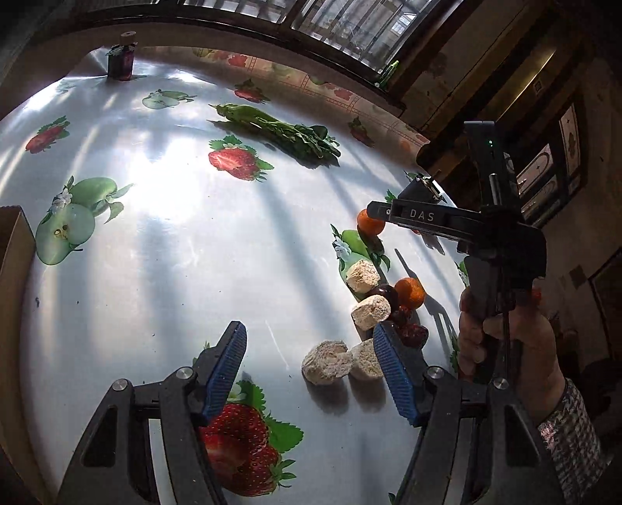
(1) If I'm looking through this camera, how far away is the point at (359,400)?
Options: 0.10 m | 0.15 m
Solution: 0.15 m
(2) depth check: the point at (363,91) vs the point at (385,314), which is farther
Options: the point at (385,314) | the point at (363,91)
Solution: the point at (363,91)
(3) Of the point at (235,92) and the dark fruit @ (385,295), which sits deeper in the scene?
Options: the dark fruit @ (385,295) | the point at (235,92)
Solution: the point at (235,92)
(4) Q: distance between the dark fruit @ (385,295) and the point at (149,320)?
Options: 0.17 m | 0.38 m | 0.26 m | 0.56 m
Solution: 0.17 m
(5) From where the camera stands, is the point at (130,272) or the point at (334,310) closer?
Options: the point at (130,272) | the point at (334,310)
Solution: the point at (130,272)
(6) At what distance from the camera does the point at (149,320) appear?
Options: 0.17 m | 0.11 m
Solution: 0.11 m
